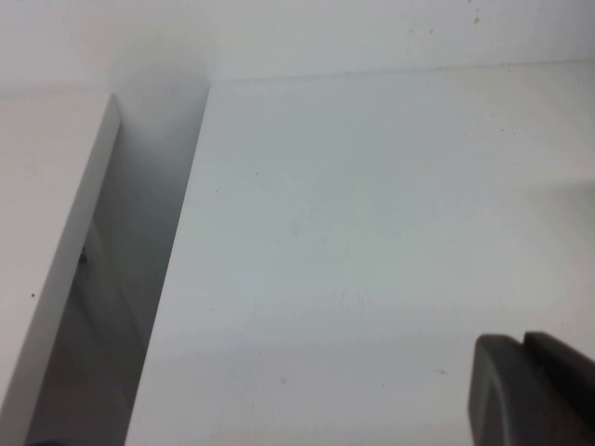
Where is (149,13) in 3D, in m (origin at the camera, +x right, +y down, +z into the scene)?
(-0.142, -0.214, 0.557)

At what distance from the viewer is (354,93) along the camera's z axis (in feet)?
1.917

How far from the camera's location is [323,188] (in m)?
0.462

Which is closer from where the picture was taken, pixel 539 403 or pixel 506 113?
pixel 539 403

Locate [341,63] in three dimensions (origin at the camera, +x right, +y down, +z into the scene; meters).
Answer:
(0.051, -0.178, 0.600)

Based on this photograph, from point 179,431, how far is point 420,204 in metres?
0.245

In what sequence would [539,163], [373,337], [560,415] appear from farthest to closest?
1. [539,163]
2. [373,337]
3. [560,415]

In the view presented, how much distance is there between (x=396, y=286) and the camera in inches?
14.68

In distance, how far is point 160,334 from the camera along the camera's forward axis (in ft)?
1.156

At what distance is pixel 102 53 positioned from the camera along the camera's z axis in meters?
0.583

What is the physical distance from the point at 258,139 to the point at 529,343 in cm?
44.0

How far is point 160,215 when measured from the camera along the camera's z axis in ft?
2.383

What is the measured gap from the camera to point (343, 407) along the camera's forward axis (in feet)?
1.006

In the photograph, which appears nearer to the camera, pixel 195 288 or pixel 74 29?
pixel 195 288

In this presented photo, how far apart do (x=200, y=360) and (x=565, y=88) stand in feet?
1.495

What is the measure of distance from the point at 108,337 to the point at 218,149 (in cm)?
35.4

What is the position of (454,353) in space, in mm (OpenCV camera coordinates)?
(94, 72, 330)

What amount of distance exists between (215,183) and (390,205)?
0.488 ft

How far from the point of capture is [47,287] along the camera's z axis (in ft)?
1.314

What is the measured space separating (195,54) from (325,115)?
0.506 feet

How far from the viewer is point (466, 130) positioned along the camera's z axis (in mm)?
516

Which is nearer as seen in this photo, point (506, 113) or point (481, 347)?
point (481, 347)

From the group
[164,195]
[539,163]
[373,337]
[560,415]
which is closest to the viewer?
[560,415]
